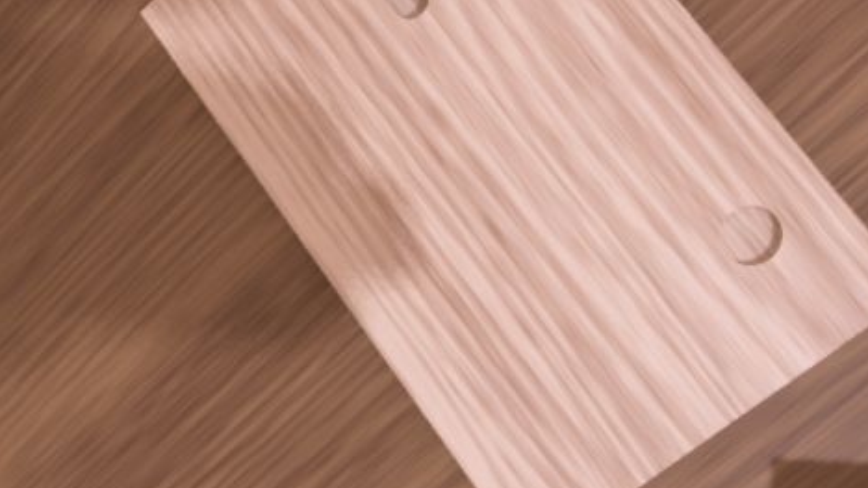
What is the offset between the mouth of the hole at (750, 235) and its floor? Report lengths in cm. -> 0.3
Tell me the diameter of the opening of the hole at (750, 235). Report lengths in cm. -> 1.4
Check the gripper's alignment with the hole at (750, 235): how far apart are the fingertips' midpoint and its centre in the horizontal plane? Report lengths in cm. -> 5.9
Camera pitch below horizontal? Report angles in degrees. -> 72
